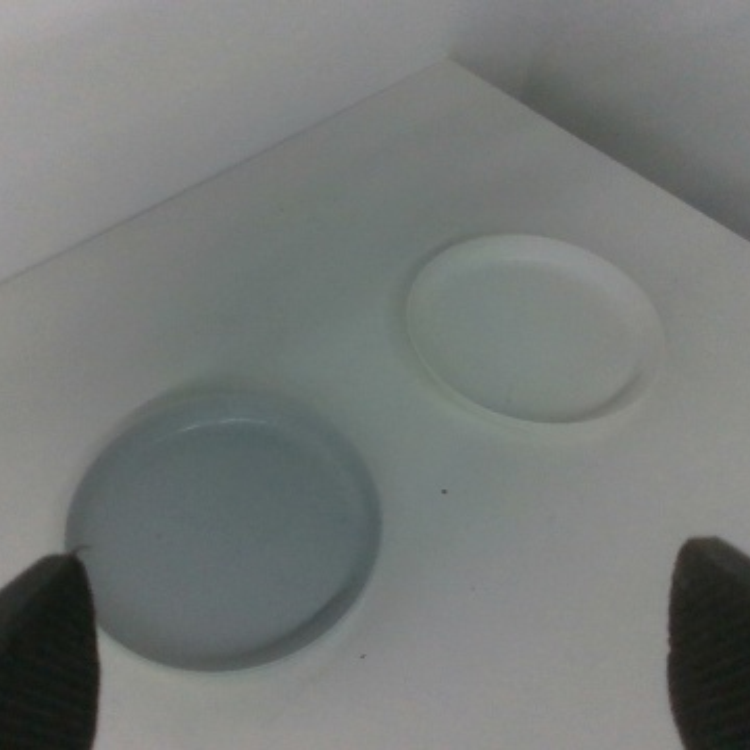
<question>Edge to edge, how wide is the grey-blue bowl at (223, 519) (millimeters)?</question>
<answer>Measured across, the grey-blue bowl at (223, 519) comes to 193 mm.</answer>
<question>How far does the camera sit from the grey-blue bowl at (223, 519) (millimeters)?</question>
<answer>The grey-blue bowl at (223, 519) is at a depth of 603 mm.</answer>
